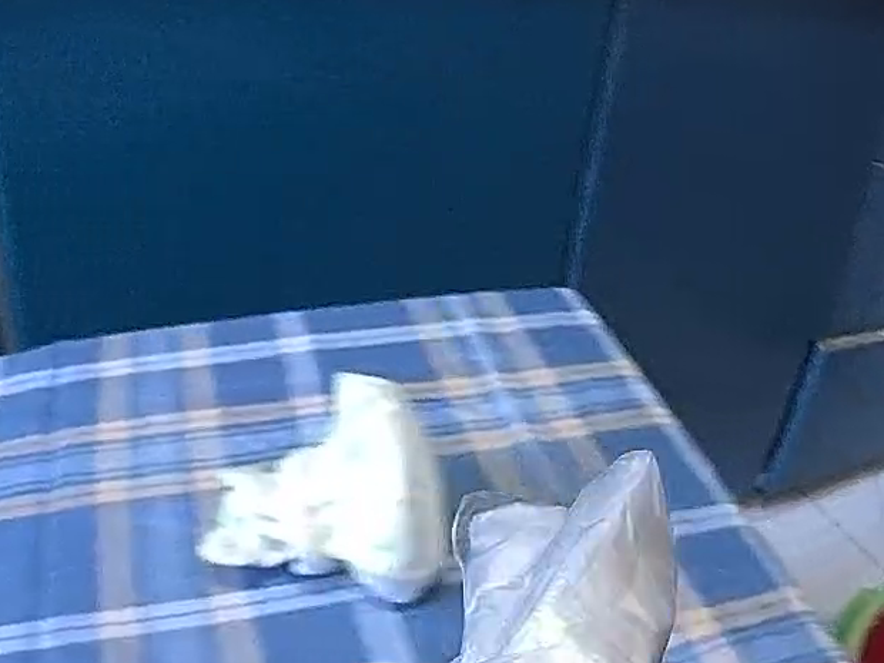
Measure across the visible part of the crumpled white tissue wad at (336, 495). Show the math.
Actual size: about 6.8 cm
Edges: (320, 574), (362, 373)
Size in pixels = sqrt((362 - 320)^2 + (574 - 373)^2) = 205 px
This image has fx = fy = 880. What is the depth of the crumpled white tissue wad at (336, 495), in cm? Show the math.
Depth = focal length * actual size / size in pixels = 880 * 6.8 / 205 = 29.2 cm
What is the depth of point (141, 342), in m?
0.389
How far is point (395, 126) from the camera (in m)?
0.586
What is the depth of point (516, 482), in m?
0.349
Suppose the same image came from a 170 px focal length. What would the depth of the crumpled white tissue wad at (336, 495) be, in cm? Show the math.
Depth = focal length * actual size / size in pixels = 170 * 6.8 / 205 = 5.6 cm
